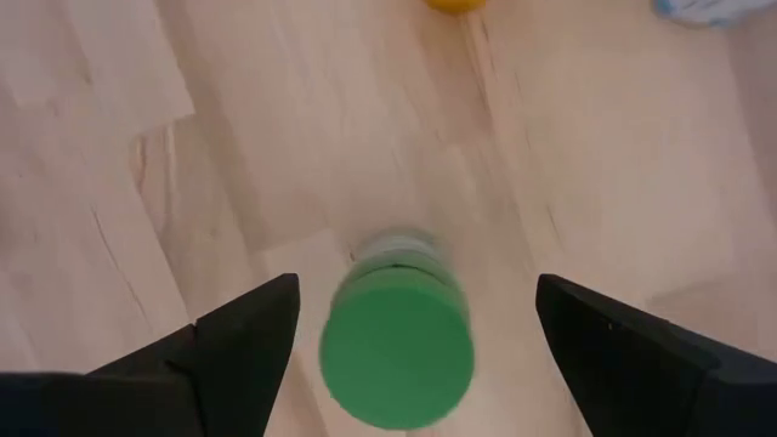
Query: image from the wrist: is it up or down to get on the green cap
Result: down
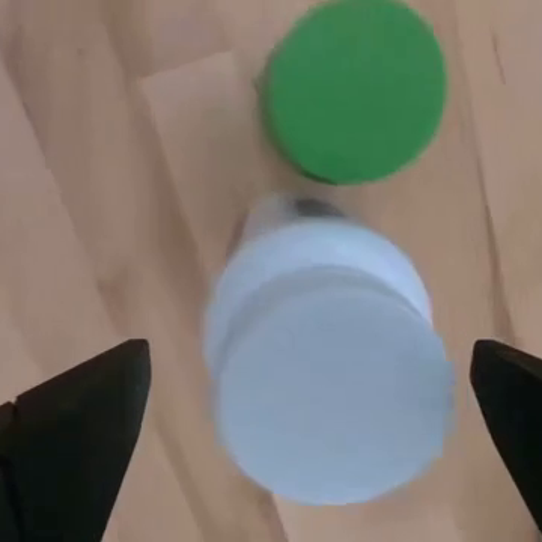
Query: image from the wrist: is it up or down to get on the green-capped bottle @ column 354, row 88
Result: up
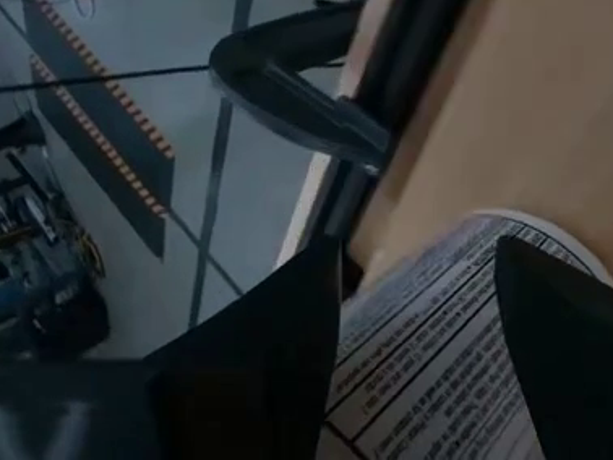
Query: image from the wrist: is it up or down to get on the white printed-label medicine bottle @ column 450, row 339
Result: down
